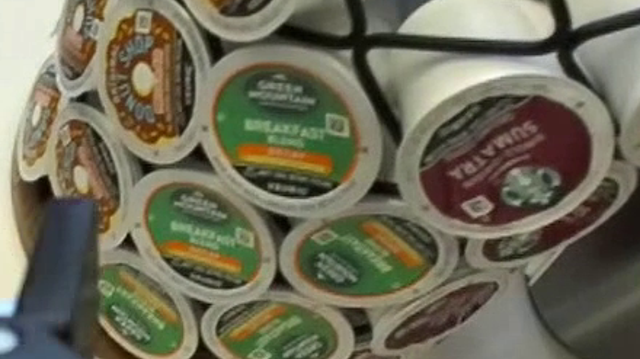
If this image were projected onto a thin screen and watched from behind the screen, would the green Breakfast Blend pod at 293,131 appear to the left or right of the maroon Sumatra pod at 508,166?

right

Assuming the lens faces south, is the maroon Sumatra pod at 508,166 east or west of the green Breakfast Blend pod at 293,131?

west

